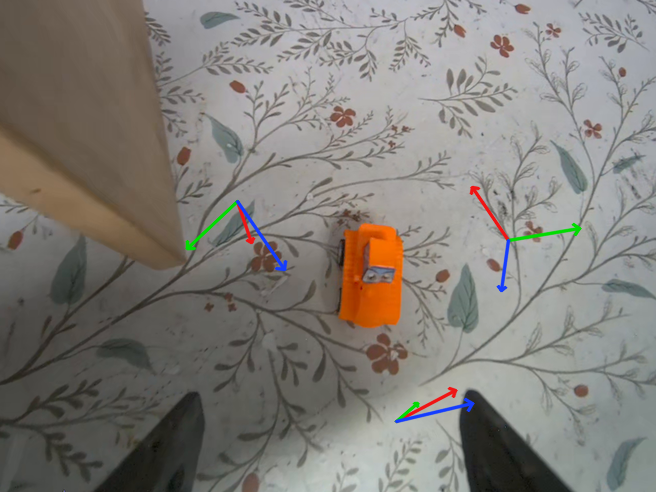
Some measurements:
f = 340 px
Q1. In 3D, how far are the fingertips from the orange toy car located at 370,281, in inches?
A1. 2.5

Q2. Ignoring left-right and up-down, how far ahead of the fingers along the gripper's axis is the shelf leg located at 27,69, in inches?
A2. 0.5

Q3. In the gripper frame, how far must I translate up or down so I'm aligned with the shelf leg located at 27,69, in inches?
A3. up by 3.2

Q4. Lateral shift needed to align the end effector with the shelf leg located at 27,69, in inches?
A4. left by 2.4

